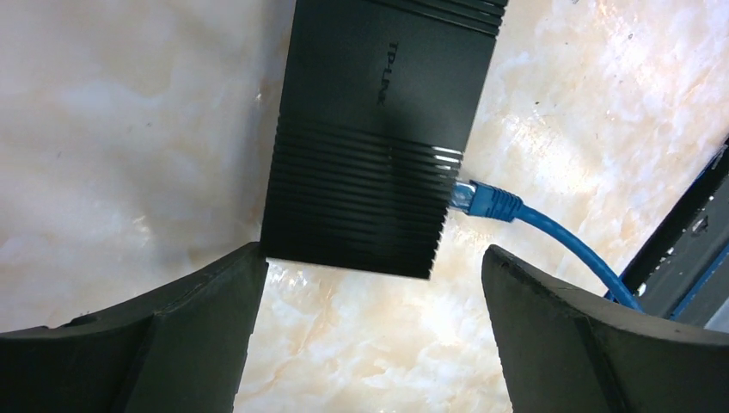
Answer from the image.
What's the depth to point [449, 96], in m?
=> About 0.125 m
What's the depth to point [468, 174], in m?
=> About 0.185 m
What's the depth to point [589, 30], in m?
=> About 0.182 m
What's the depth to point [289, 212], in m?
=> About 0.127 m
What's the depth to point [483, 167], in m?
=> About 0.187 m
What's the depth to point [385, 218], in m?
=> About 0.133 m
